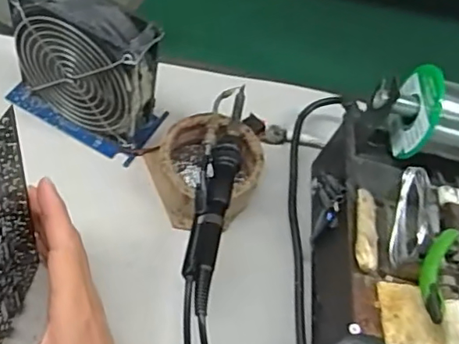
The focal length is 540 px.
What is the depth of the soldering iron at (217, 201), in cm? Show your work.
Edges: (241, 86), (188, 307)
Physical size across the view ≈ 17.4 cm
Apparent size = √((241 − 188)² + (307 − 86)²) = 227 px
Distance from the camera = focal length × physical size / apparent size = 540 × 17.4 / 227 = 41.4 cm
